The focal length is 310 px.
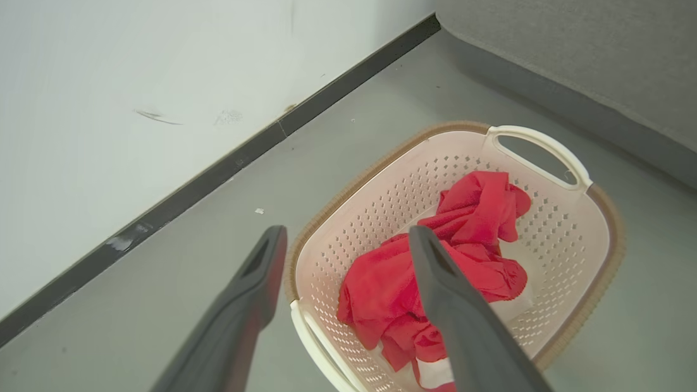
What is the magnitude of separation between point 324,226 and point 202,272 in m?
0.281

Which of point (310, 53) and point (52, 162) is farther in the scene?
point (310, 53)

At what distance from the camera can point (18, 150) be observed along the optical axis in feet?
1.206

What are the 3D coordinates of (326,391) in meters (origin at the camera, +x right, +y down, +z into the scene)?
(-0.027, 0.237, 0.373)

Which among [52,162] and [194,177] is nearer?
[52,162]

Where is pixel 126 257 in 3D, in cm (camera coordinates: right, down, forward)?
(-39.4, 10.8, 54.5)

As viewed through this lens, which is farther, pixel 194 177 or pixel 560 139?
pixel 194 177

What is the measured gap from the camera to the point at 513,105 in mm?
538

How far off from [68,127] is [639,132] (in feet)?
2.360

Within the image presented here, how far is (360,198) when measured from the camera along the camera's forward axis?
0.347 m

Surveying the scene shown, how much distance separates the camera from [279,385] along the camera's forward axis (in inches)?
15.22

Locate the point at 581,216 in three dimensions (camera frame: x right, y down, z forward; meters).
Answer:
(0.228, 0.020, 0.295)

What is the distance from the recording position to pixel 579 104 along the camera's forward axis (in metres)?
0.402

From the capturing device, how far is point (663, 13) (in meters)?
0.262

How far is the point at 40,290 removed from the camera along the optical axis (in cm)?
49.7

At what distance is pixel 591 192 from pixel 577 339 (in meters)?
0.189

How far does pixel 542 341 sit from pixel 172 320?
0.480 meters

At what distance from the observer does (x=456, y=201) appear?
343 mm

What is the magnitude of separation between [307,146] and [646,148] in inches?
20.08

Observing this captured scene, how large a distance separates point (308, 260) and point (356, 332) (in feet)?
0.359

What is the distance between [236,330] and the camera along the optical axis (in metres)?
0.068

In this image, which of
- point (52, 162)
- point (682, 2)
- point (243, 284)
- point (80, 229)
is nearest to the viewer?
point (243, 284)

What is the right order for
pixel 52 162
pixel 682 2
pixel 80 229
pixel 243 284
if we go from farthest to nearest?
pixel 80 229, pixel 52 162, pixel 682 2, pixel 243 284
